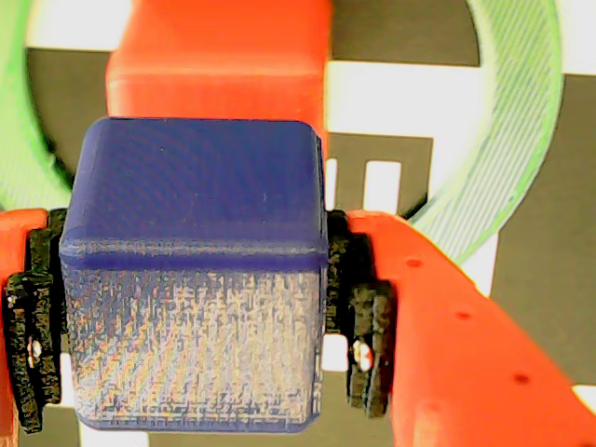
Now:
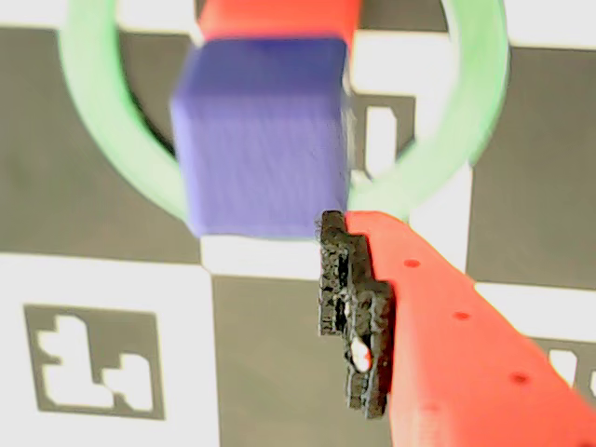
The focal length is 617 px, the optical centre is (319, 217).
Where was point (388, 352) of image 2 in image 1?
on the gripper
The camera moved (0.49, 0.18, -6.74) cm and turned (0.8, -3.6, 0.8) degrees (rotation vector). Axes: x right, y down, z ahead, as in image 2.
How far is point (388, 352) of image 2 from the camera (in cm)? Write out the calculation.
Same point in image 1: it moves with the camera, so can't triangulate
Estimated depth ~ 9.9 cm
